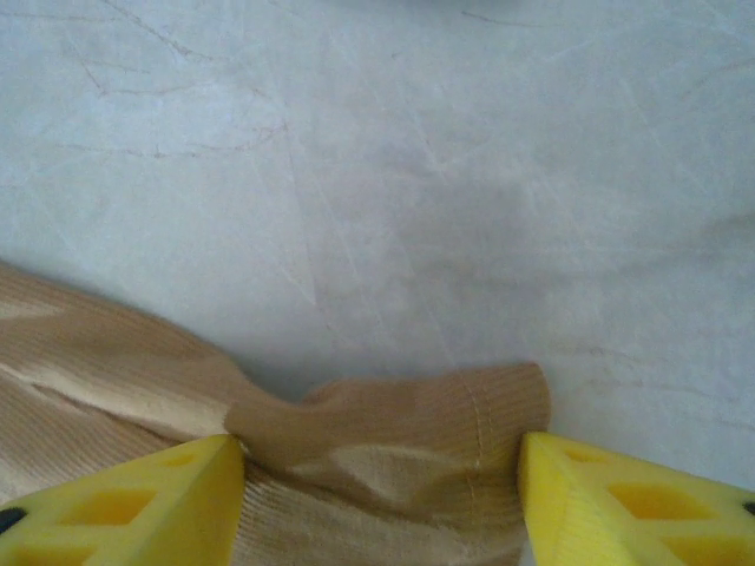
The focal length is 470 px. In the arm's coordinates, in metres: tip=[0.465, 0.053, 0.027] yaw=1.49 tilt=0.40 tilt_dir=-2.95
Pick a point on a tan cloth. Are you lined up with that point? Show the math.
Tan cloth: pixel (401, 413)
Going straight down, the gripper lands at: (380, 456)
Gap right in the image ≈ 0.004 m
Gap up in the image ≈ 0.007 m
Image right, in the arm's axes = (cos(yaw), sin(yaw)) = (cos(1.49), sin(1.49)) = (0.081, 0.997)
Image up, in the arm's axes = (-sin(yaw), cos(yaw)) = (-0.997, 0.081)
Move = gap right × image right + gap up × image up = 0.004 × (0.081, 0.997) + 0.007 × (-0.997, 0.081) = (-0.007, 0.005) m
Target = tip + move = (0.465, 0.053) + (-0.007, 0.005) = (0.458, 0.058) m
Length of the move = √((-0.007)² + 0.005²) = 0.009 m
Lined up (within 0.02 m)? 0.009 < 0.02, so yes
